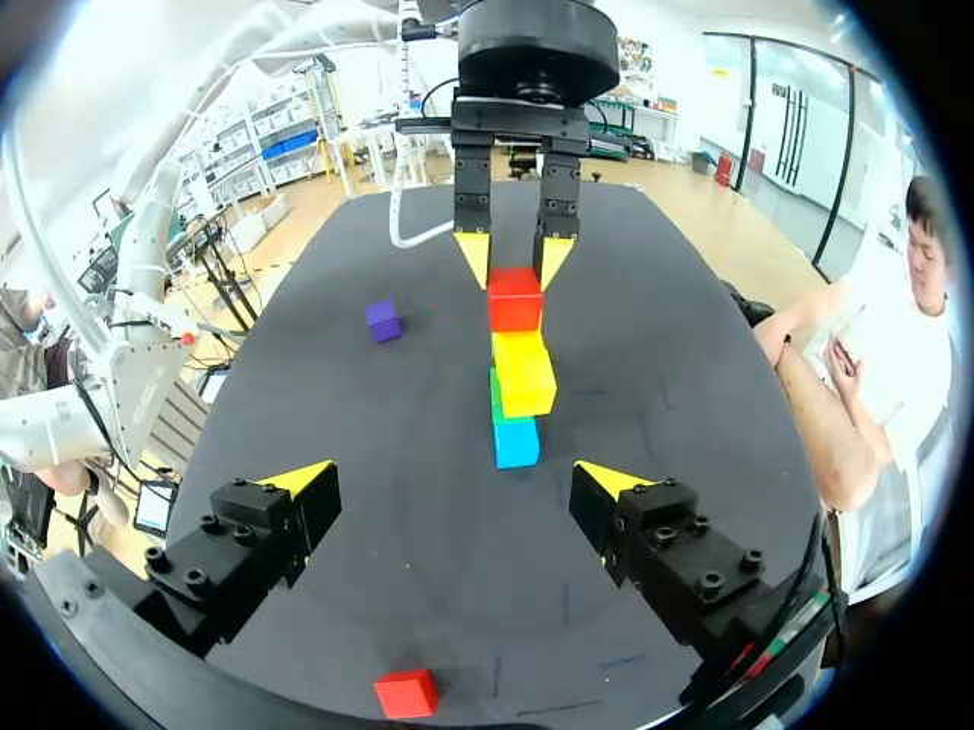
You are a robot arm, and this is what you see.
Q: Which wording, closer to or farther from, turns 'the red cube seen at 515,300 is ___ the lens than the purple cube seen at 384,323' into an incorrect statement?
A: Farther from.
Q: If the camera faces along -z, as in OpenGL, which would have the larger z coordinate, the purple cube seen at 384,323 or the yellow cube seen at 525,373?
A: The yellow cube.
